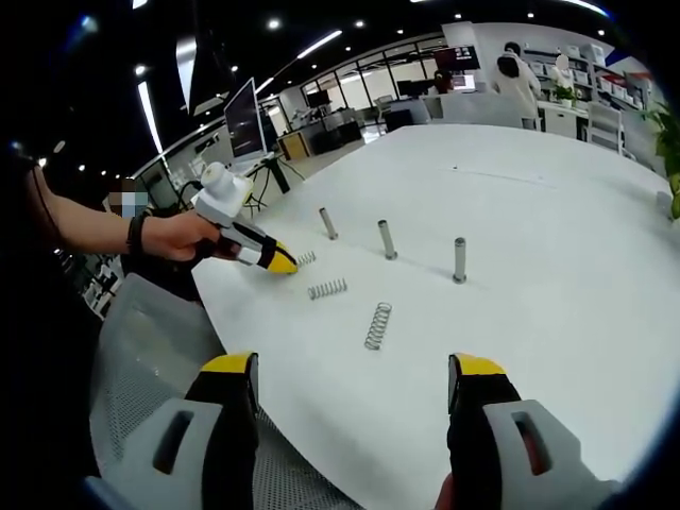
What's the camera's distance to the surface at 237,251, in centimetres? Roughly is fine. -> 29
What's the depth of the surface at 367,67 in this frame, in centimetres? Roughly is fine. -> 425
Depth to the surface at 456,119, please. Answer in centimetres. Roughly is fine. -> 94
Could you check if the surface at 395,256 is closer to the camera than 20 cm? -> No
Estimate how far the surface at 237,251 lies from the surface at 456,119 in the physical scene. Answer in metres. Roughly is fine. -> 1.22
